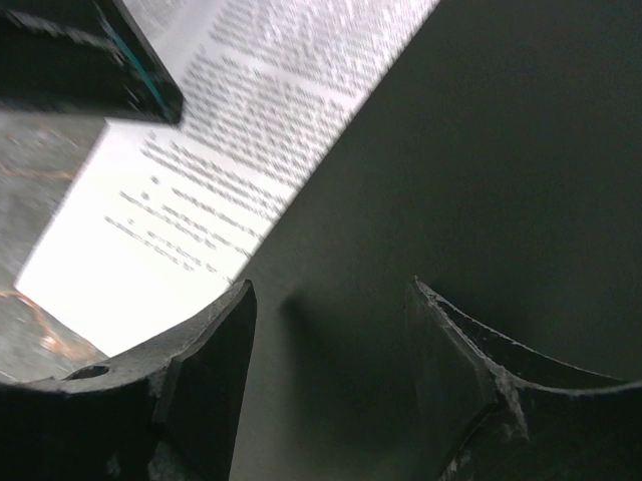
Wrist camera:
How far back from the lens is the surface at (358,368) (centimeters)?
16.0 cm
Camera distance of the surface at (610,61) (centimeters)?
16.0 cm
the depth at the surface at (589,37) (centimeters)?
16.4 cm
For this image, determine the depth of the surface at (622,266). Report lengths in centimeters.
14.6 cm
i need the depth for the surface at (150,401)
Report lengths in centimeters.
6.6 cm
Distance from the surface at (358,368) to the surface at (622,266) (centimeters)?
9.9 cm
